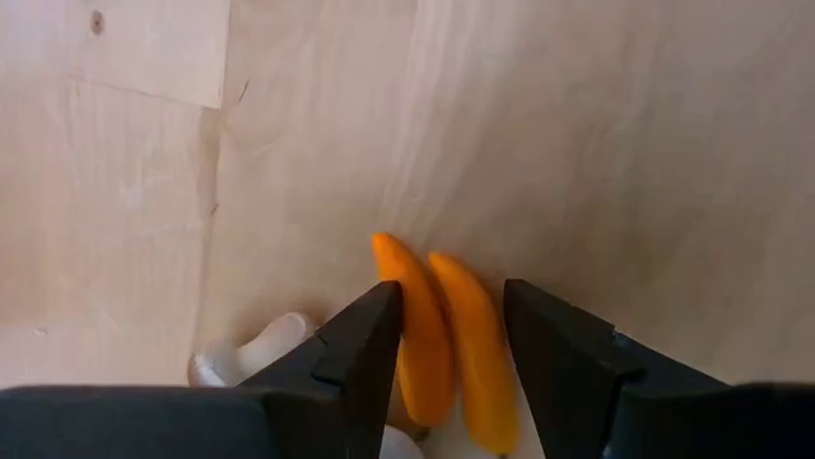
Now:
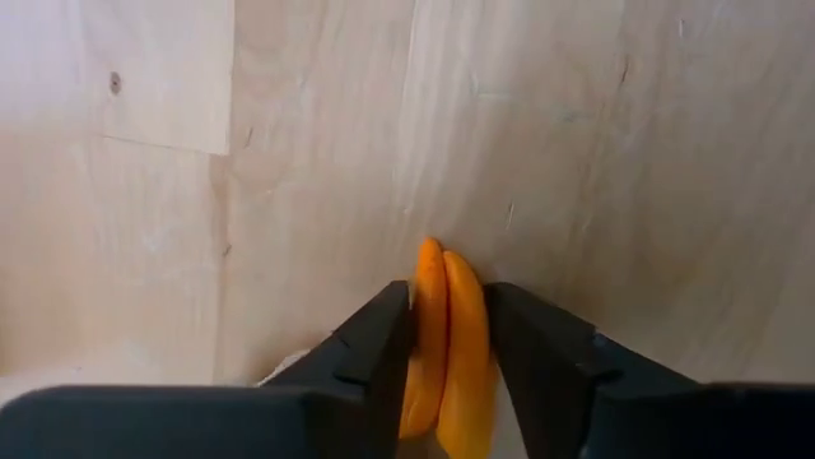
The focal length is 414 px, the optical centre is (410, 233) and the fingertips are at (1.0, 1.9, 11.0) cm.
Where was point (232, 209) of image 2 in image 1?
[222, 166]
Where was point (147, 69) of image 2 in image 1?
[134, 10]
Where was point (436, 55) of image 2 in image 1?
[444, 16]
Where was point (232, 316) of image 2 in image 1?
[217, 279]
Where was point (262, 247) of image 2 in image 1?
[253, 208]
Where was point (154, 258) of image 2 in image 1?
[135, 213]
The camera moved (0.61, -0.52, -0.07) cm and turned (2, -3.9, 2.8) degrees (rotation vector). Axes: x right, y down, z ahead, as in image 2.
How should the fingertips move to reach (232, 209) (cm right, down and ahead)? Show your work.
In image 1: (222, 166)
Lens distortion: small
With the camera's turn undone = (222, 166) rotated by (-2, 3.9, -2.8) degrees = (253, 191)
Shift in x = 253 - 232 = 21 px
Pixels from centre = 253 - 410 = -157 px
Depth = (focal length * move right - pixels from centre * move ahead) / shift = (414 * 0.61 - (-157) * (-0.07)) / 21 = (252.54 - 10.99) / 21 = 241.55 / 21 = 11.5 cm
Right of the camera = (x - centre x) * depth / focal length = (232 - 410) * 11.5 / 414 = -4.9 cm
Down from the camera = (y - centre y) * depth / focal length = (209 - 233) * 11.5 / 414 = -0.7 cm
From the fingertips = (right, down, depth) - fingertips = (-4.9, -0.7, 11.5) - (1.0, 1.9, 11.0) = (-5.9, -2.6, 0.5) cm
Between the fingers? no
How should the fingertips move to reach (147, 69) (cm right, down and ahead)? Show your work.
In image 1: (134, 10)
Lens distortion: small
With the camera's turn undone = (134, 10) rotated by (-2, 3.9, -2.8) degrees = (168, 49)
Shift in x = 168 - 147 = 21 px
Pixels from centre = 168 - 410 = -242 px
Depth = (focal length * move right - pixels from centre * move ahead) / shift = (414 * 0.61 - (-242) * (-0.07)) / 21 = (252.54 - 16.94) / 21 = 235.6 / 21 = 11.2 cm
Right of the camera = (x - centre x) * depth / focal length = (147 - 410) * 11.2 / 414 = -7.1 cm
Down from the camera = (y - centre y) * depth / focal length = (69 - 233) * 11.2 / 414 = -4.4 cm
From the fingertips = (right, down, depth) - fingertips = (-7.1, -4.4, 11.2) - (1.0, 1.9, 11.0) = (-8.1, -6.3, 0.2) cm
Between the fingers? no
